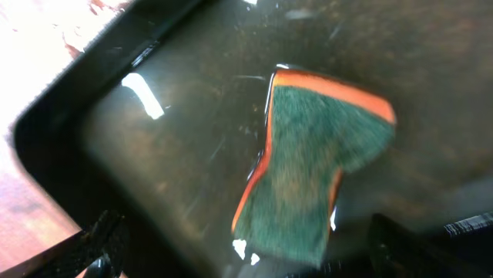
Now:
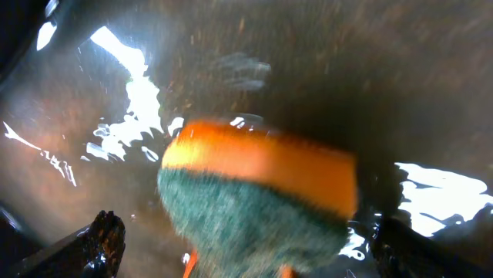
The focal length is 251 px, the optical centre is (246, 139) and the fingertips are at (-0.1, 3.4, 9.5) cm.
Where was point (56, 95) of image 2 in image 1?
[176, 66]
